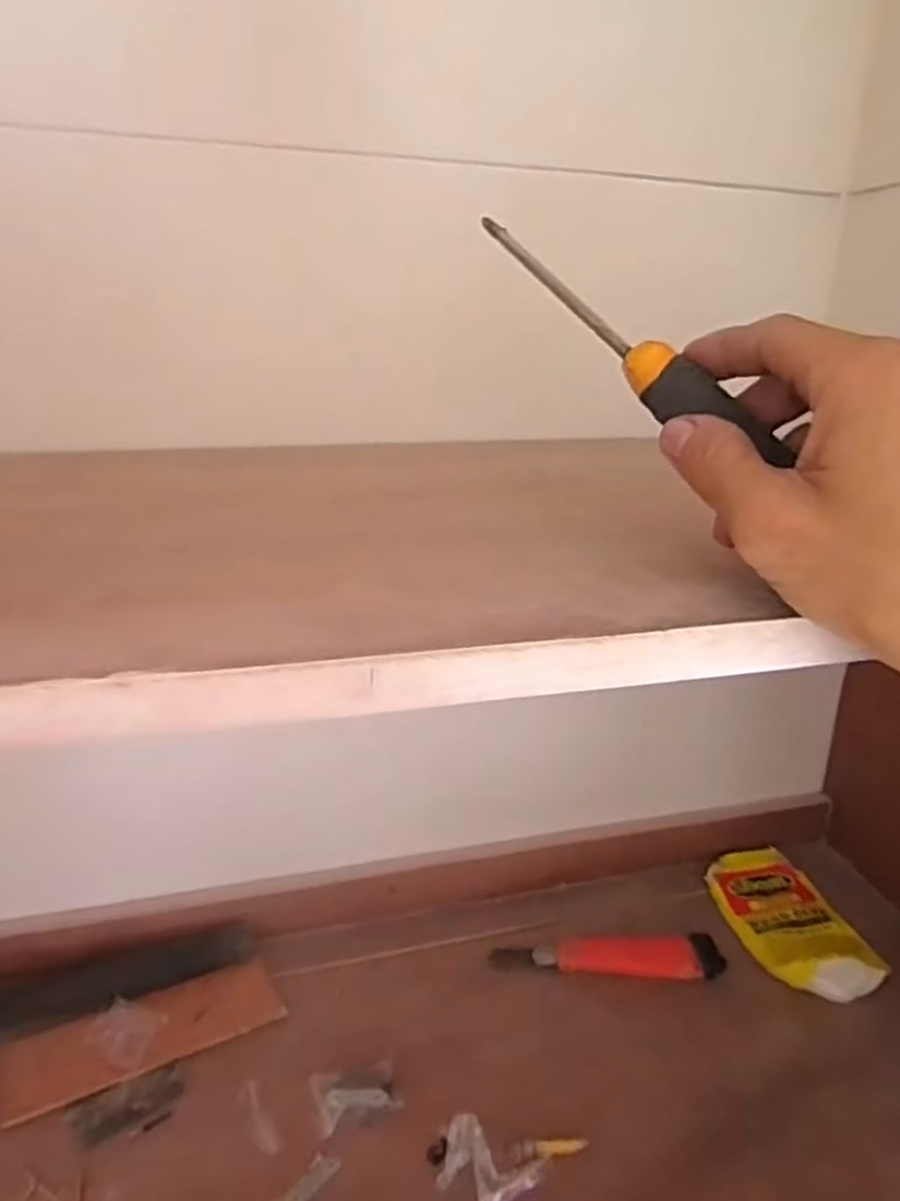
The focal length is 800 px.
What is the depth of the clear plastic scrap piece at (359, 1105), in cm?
51.3
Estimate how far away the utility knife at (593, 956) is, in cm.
62.9
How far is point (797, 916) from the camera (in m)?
0.67
